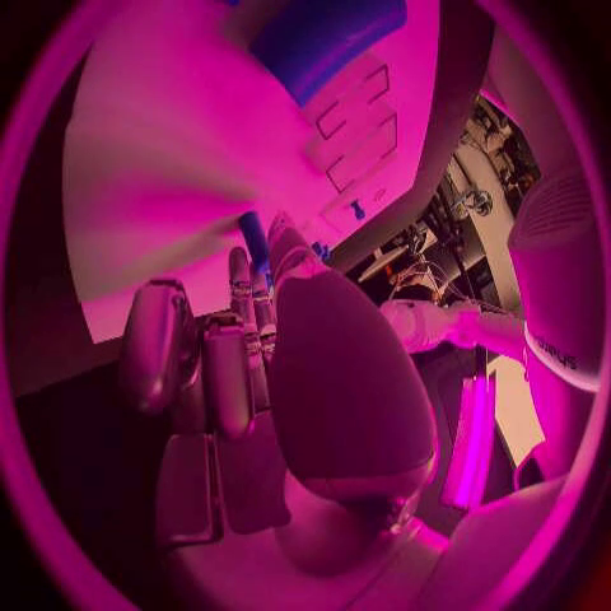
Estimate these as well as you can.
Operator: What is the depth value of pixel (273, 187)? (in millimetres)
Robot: Roughly 129 millimetres
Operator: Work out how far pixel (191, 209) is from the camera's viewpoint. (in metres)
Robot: Roughly 0.099 metres
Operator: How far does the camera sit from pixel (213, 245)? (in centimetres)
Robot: Roughly 14.3 centimetres
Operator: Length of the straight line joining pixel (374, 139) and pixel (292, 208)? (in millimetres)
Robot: Roughly 95 millimetres
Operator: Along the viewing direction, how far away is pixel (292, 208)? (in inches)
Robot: Roughly 6.5 inches
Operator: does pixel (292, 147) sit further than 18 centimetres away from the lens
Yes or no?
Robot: No
